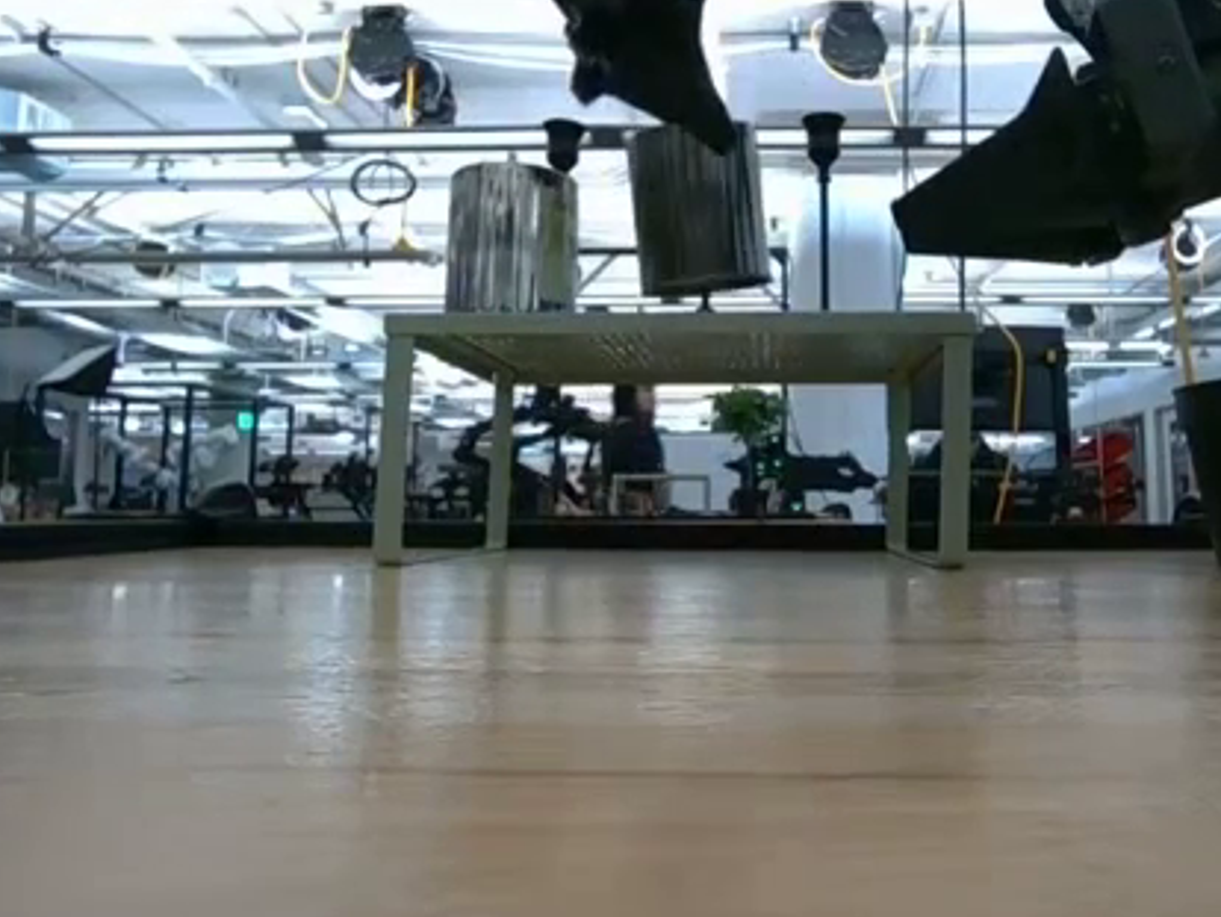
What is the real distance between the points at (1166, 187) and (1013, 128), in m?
0.058
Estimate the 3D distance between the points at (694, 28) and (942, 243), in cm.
19.4
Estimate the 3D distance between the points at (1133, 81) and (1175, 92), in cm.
1.2
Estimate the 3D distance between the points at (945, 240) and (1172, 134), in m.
0.132
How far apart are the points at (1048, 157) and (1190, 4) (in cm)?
7.6
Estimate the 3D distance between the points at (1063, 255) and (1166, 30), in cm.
13.6
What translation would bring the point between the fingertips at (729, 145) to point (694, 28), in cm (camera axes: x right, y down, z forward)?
-1.8, -5.3, -3.1
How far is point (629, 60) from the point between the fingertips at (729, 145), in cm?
7.3
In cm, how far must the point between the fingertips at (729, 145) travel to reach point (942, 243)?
17.4
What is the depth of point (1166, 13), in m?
0.277
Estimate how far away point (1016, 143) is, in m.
0.341
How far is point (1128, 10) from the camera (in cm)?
28.0
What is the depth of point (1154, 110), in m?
0.276
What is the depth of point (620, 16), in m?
0.439
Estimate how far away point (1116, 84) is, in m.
0.279
